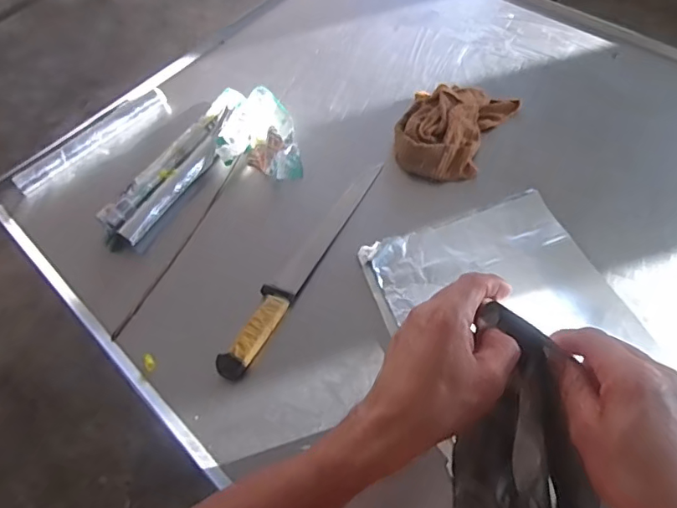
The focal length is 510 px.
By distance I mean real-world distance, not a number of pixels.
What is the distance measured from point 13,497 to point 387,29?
1.467m

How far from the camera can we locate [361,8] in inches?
42.39

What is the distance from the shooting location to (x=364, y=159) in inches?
34.52

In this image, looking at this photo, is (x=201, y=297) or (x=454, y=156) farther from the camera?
(x=454, y=156)

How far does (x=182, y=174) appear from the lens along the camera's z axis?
85.5 cm

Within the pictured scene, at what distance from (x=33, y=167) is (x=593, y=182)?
95.9 cm

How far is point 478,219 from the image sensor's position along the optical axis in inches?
31.96

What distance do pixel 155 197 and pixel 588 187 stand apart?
71.9cm

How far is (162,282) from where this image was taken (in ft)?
2.570

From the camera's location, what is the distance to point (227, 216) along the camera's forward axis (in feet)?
2.773

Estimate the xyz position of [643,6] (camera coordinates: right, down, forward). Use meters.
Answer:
(1.297, -1.063, 2.096)

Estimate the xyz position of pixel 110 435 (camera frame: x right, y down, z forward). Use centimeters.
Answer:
(-61.5, 47.8, 141.9)

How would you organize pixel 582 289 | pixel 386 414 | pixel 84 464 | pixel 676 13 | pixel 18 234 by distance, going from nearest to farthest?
pixel 386 414 < pixel 582 289 < pixel 18 234 < pixel 84 464 < pixel 676 13

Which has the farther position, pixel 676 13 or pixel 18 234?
pixel 676 13

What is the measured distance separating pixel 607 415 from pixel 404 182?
1.899ft

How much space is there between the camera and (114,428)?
1422 millimetres

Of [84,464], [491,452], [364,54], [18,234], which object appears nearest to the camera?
[491,452]

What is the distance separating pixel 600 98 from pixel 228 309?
2.485 feet

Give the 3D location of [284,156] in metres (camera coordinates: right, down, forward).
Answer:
(-0.093, -0.168, 0.840)

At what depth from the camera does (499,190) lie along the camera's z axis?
843mm

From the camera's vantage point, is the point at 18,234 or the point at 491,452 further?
the point at 18,234

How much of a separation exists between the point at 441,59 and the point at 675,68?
0.436 metres

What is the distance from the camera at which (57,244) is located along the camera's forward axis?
0.838m
